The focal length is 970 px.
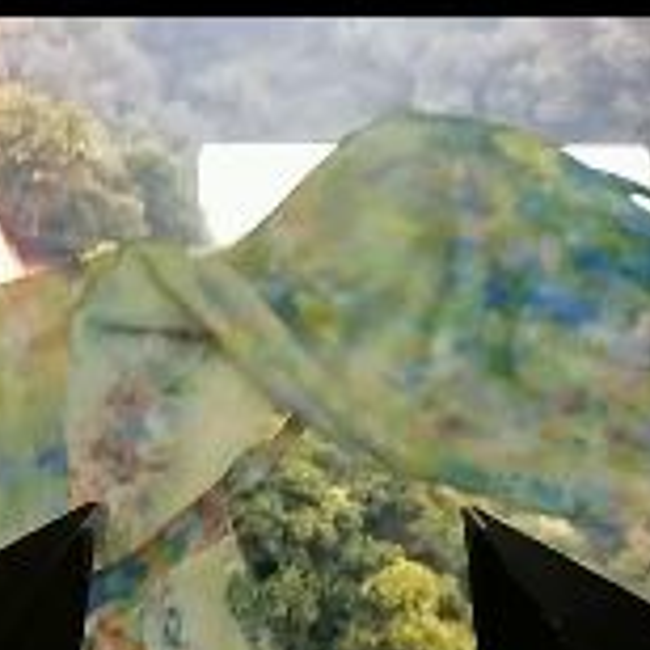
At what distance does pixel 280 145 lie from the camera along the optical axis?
1.509 ft

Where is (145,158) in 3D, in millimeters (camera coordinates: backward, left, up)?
(-461, 84, 78)

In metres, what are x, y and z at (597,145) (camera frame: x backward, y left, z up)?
(-0.457, -0.123, 0.080)

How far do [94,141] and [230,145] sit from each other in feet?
0.211

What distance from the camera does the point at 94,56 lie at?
48.6 cm

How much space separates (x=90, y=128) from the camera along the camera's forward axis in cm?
46.6

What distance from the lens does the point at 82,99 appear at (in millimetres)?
469

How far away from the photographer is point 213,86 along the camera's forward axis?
47.4cm

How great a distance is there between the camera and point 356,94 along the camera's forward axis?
46.7 cm

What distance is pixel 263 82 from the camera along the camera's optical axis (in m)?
0.471

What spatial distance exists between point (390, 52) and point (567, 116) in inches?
3.47

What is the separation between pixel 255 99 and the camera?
468mm

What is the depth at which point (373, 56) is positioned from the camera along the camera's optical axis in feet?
1.553

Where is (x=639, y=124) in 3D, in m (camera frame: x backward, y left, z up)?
(-0.459, -0.142, 0.090)
